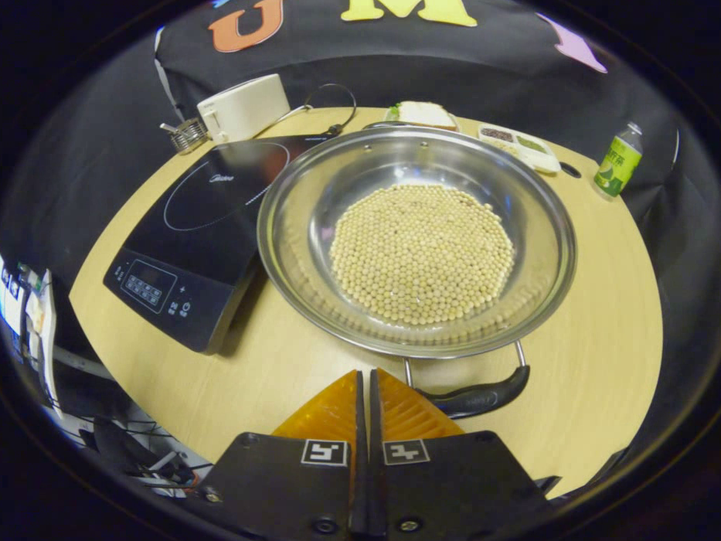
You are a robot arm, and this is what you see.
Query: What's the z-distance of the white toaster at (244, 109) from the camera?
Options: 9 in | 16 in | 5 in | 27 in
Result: 16 in
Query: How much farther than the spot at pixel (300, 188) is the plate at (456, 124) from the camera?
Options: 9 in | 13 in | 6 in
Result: 6 in
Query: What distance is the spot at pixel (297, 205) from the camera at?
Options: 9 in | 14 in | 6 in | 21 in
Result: 9 in
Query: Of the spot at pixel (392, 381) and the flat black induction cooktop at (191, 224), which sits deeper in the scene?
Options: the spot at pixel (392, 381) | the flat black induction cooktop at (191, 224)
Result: the flat black induction cooktop at (191, 224)
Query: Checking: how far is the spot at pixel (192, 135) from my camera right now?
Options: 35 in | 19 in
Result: 19 in
